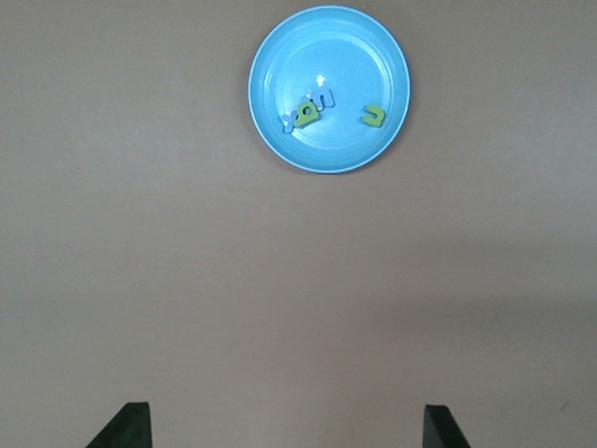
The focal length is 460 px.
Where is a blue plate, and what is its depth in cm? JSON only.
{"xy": [342, 47], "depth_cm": 57.7}
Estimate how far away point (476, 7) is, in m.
0.571
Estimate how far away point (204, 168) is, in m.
0.616
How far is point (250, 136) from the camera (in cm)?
60.7
